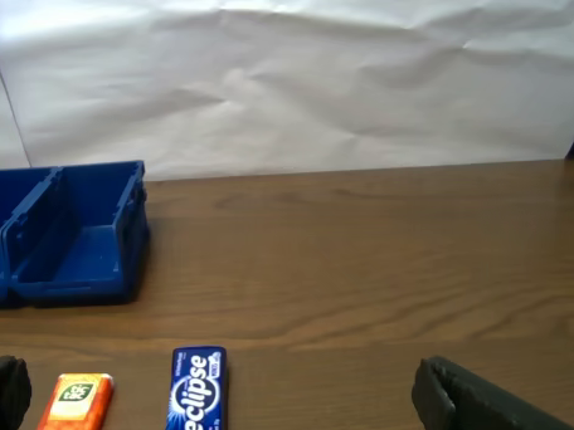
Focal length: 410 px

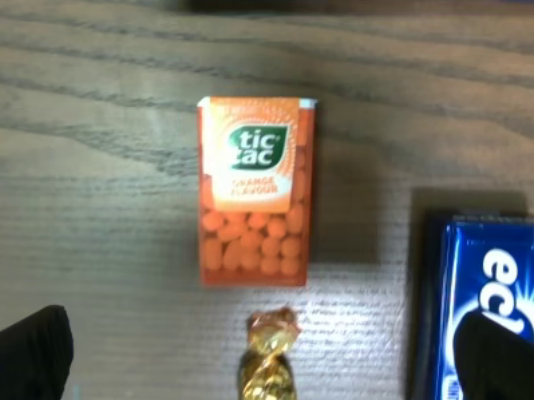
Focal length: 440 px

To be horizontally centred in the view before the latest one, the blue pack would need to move right.
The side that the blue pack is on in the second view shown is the right.
